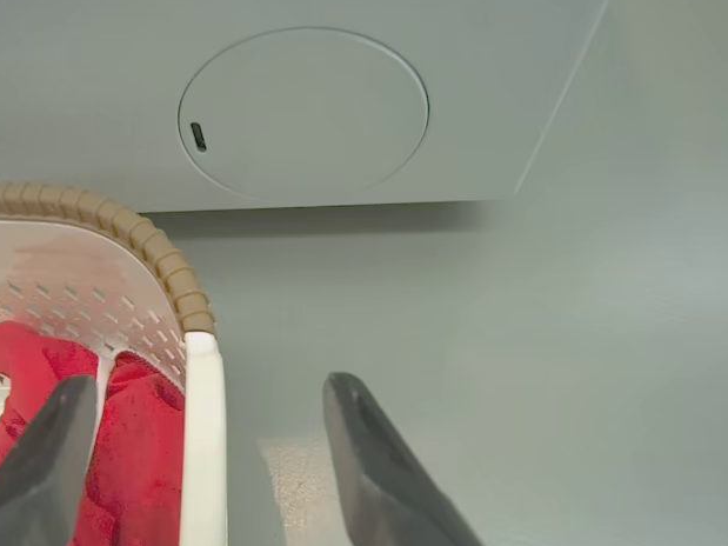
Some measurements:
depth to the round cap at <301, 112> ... 0.266 meters
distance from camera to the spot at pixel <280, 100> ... 0.258 meters
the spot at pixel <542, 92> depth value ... 0.277 meters
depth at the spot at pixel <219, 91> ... 0.250 meters
